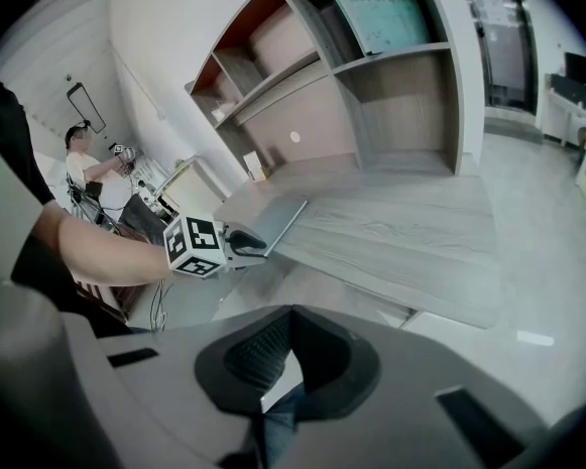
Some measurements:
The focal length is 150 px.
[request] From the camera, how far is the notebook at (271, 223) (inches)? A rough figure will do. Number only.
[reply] 17
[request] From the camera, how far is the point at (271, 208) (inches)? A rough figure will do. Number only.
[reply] 20
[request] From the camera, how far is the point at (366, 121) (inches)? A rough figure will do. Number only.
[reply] 15
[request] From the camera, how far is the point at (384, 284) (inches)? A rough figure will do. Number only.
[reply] 8
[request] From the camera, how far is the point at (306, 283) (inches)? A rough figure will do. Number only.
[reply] 43
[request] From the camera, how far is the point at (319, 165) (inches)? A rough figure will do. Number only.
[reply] 22
